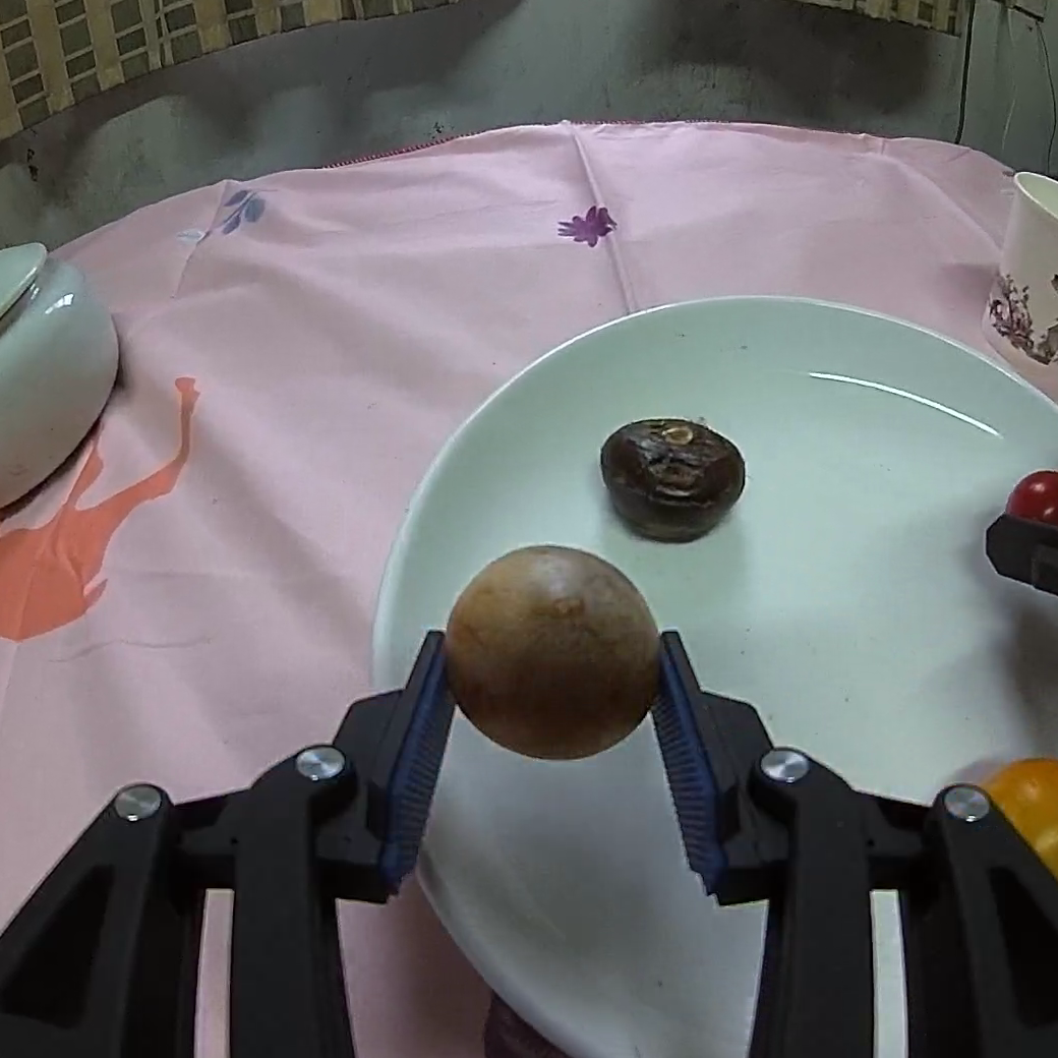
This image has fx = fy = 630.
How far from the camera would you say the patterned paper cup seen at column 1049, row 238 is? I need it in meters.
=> ~0.187 m
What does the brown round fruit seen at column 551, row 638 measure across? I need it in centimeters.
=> ~3.6 cm
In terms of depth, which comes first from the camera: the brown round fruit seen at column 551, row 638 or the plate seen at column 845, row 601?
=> the brown round fruit
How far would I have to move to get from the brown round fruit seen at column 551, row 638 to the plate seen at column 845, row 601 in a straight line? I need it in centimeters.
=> ~11.3 cm
